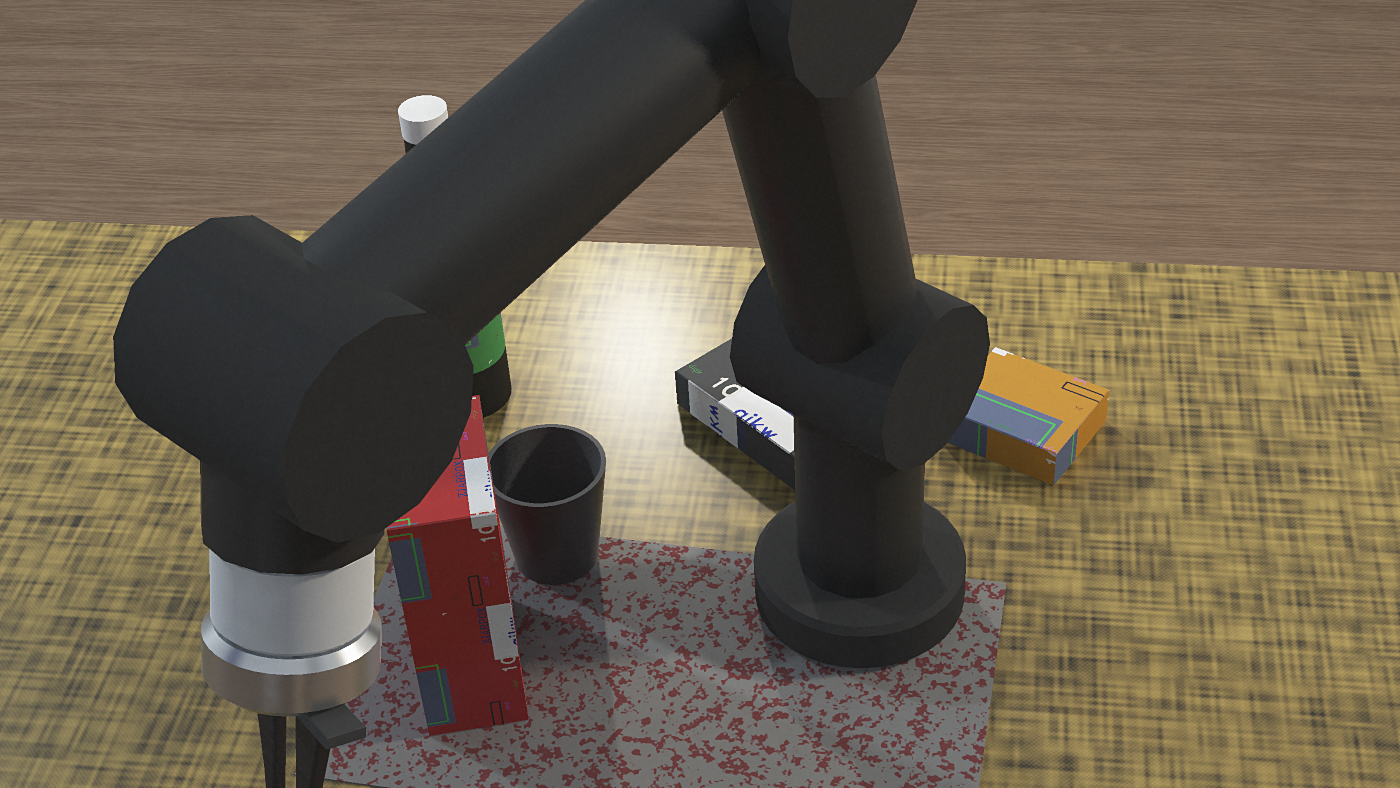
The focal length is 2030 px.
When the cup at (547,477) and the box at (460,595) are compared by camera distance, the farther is the cup.
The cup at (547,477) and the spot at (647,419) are 4.8 in apart.
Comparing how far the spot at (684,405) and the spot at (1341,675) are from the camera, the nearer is the spot at (1341,675).
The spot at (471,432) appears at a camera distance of 44.1 in.
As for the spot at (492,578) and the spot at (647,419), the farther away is the spot at (647,419).
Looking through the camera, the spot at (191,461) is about 53.8 in away.
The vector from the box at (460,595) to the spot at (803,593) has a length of 8.3 in.
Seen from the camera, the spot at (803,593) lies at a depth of 47.0 in.
